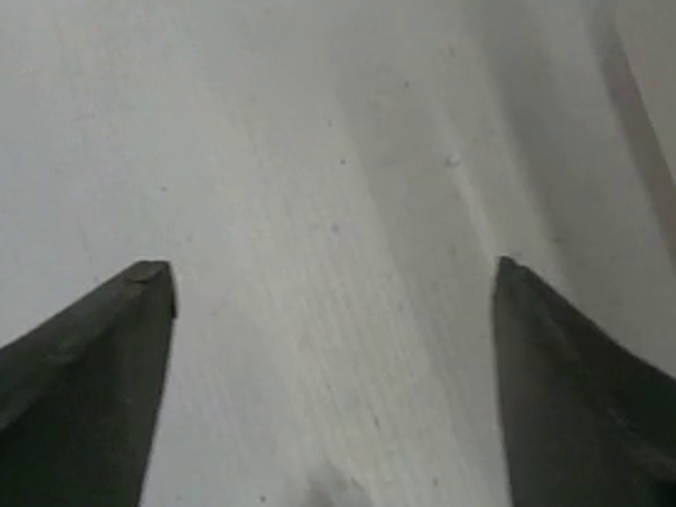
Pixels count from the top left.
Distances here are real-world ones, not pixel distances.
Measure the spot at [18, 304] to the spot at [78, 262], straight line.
Approx. 0.9in
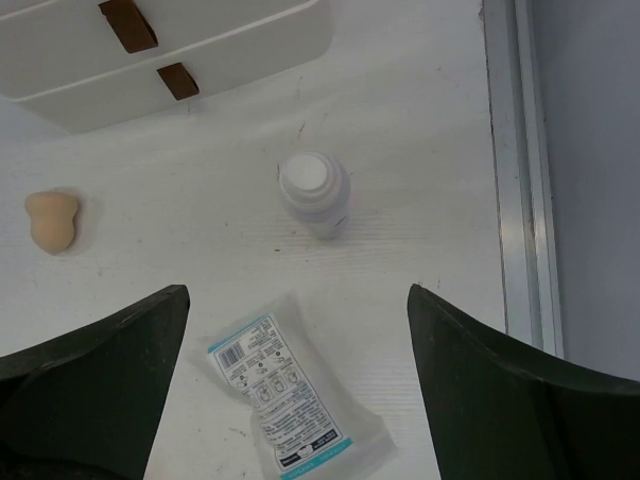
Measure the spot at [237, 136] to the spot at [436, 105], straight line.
Approx. 7.0in
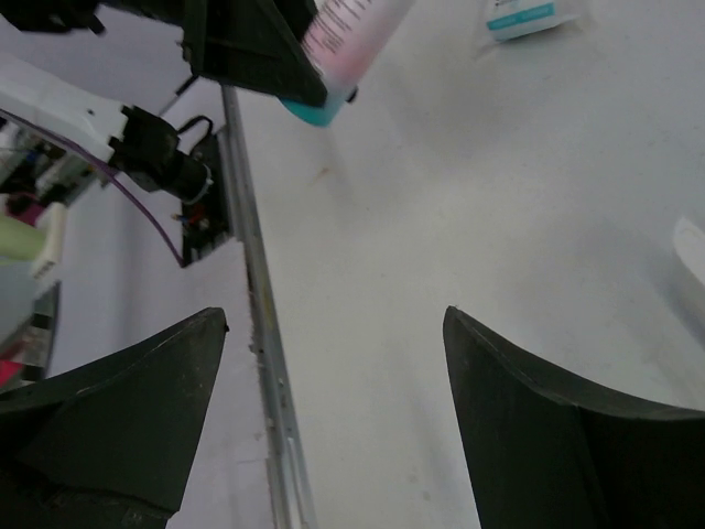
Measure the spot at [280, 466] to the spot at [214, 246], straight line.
Approx. 12.3in
